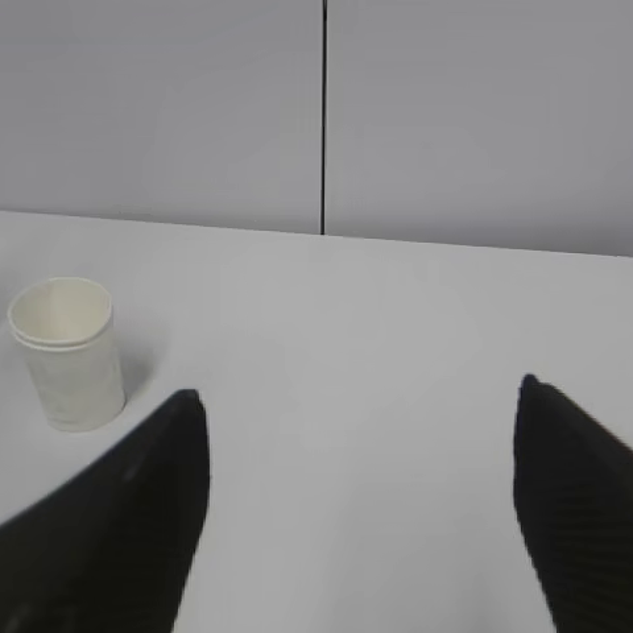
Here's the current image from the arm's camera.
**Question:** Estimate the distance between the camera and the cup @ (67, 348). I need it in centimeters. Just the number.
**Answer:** 41.3

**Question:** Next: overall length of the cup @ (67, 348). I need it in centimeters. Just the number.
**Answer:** 10.7

